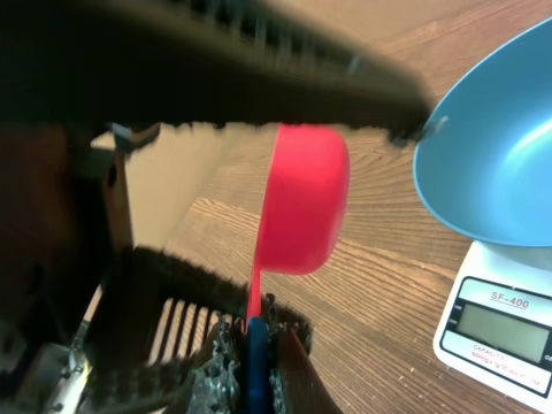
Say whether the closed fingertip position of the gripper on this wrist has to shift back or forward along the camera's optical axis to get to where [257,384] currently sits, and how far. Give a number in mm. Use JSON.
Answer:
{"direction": "back", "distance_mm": 26}

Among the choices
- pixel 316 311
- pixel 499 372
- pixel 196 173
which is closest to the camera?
pixel 499 372

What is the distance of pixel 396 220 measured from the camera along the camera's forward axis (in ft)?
1.262

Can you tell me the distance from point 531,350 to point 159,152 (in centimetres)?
80.6

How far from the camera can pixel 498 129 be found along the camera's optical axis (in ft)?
0.920

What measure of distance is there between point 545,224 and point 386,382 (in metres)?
0.161

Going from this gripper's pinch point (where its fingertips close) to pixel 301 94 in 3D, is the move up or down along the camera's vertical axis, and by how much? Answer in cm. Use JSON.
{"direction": "up", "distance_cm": 5.1}

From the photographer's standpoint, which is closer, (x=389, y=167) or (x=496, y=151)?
(x=496, y=151)

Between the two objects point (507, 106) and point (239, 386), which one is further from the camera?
point (507, 106)

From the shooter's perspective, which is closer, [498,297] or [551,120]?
[498,297]

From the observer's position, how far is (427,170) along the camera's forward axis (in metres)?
0.249

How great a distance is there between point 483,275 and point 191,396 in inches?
10.19

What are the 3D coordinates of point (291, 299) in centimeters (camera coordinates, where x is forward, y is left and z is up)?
(43.3, -1.8, -10.7)

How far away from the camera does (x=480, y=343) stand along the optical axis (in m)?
0.245

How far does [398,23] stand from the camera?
0.605 m

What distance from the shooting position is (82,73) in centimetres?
4.5

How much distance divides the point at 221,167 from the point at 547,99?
0.719 meters

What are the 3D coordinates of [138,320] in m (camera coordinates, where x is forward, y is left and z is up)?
(0.131, 0.049, -0.040)

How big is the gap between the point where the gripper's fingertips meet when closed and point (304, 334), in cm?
4.9

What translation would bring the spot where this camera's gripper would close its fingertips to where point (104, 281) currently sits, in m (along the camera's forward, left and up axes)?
(0.042, 0.061, 0.007)

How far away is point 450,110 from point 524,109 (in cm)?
5.7

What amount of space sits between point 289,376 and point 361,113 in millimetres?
47

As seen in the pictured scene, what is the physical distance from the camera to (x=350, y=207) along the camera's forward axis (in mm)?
452

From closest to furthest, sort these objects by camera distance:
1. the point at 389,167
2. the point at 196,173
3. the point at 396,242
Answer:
1. the point at 396,242
2. the point at 389,167
3. the point at 196,173

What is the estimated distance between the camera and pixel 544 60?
259mm

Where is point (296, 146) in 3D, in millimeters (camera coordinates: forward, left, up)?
(130, -7, 21)

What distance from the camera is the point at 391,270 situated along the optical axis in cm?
35.4
